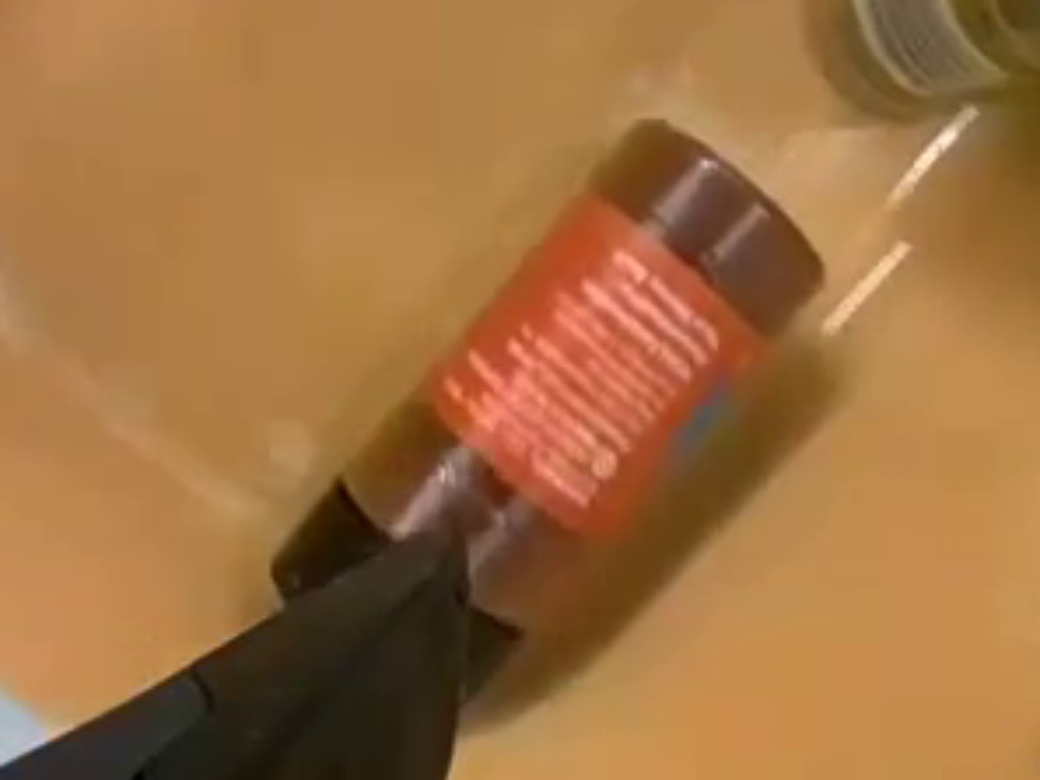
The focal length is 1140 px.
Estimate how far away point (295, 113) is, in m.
0.21
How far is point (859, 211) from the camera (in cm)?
23.0
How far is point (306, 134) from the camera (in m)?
0.21
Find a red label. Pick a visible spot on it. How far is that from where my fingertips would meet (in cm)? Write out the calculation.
Where the fingertips would meet: pixel (775, 586), depth ≈ 11.0 cm
Red label: pixel (611, 341), depth ≈ 18.4 cm
Ahead = object depth − fingertip depth = 18.4 − 11.0 = 7.4 cm
Right of the fingertips ≈ -2.0 cm
Down from the fingertips ≈ -2.7 cm
Total distance = √(ahead² + right² + down²) = √(7.4² + (-2.0)² + (-2.7)²) = 8.1 cm
